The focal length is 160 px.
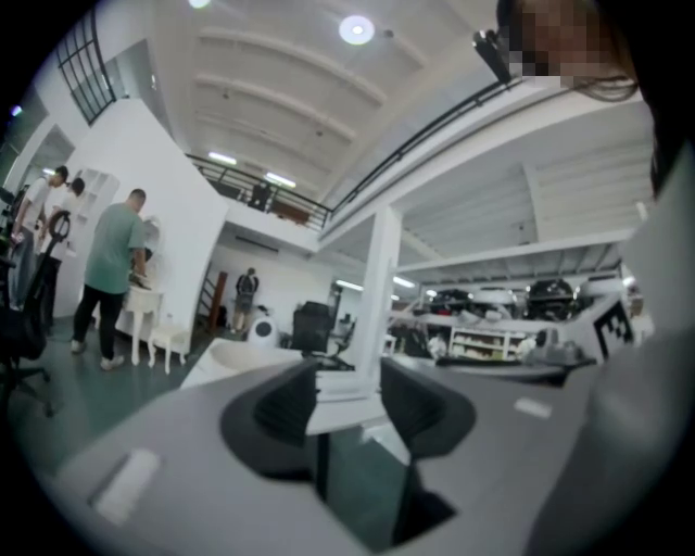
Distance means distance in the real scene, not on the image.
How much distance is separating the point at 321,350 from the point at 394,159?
10.666 ft

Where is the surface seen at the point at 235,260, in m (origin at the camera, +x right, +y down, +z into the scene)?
(-3.007, -0.490, 3.808)

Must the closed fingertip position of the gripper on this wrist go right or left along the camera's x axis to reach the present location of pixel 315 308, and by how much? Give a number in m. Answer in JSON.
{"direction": "left", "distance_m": 0.421}

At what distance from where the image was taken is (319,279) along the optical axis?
510.2cm

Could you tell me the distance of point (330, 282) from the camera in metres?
5.31

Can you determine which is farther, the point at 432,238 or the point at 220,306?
the point at 220,306

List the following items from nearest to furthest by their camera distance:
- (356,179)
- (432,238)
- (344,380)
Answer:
(344,380) → (432,238) → (356,179)

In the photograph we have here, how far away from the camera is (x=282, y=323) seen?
14.318 ft

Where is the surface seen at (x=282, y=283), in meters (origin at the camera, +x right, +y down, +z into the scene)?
(-1.876, 0.154, 4.461)

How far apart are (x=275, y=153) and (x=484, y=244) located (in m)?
7.14

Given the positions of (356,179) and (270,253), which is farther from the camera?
(356,179)

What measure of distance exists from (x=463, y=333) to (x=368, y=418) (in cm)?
579.3

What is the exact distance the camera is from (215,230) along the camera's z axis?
1.67m

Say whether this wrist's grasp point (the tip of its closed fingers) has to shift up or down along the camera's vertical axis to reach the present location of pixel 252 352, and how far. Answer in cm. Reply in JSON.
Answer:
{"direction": "down", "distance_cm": 26.7}

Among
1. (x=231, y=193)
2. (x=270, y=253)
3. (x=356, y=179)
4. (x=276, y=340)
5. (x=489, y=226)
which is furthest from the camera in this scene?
(x=356, y=179)

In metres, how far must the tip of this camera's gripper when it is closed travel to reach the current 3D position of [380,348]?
1.56

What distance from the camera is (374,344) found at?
58.15 inches

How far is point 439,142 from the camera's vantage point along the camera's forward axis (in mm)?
1142

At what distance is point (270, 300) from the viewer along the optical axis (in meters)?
4.24

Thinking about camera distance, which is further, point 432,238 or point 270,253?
point 270,253

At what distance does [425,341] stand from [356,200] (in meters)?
2.14

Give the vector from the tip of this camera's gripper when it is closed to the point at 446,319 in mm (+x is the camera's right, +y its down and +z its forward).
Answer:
(629, 216, 846)

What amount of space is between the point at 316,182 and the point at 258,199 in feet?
12.25

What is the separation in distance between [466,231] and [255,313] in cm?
485.5

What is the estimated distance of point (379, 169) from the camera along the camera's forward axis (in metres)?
2.70

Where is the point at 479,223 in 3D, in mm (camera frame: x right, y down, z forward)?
(1879, -800, 1922)

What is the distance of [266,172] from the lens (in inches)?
219.61
